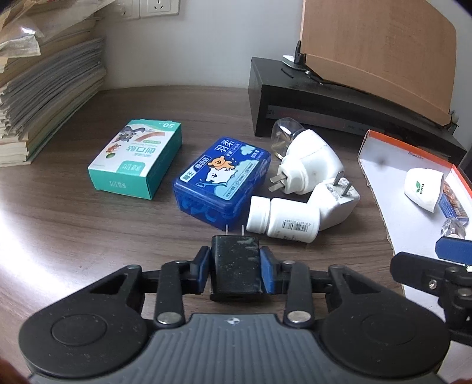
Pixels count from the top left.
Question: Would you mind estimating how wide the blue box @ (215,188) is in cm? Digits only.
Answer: 6

